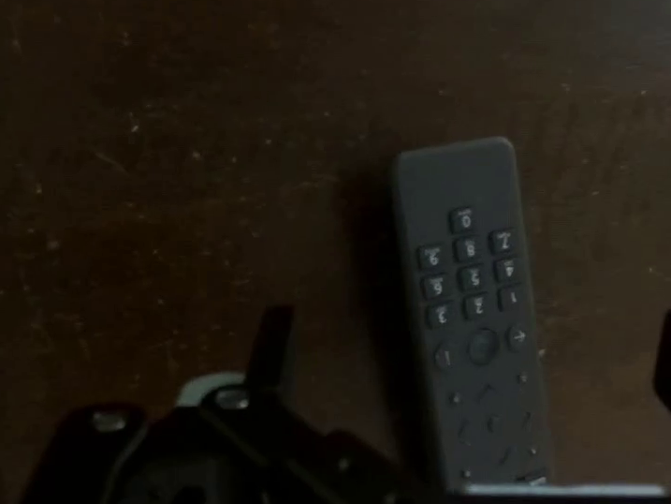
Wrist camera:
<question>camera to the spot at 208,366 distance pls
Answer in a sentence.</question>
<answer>That's 21.9 cm.</answer>
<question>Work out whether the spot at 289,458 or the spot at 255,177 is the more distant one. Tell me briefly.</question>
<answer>Looks like the spot at 255,177.</answer>
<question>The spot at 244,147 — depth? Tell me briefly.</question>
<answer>22.3 cm, roughly.</answer>
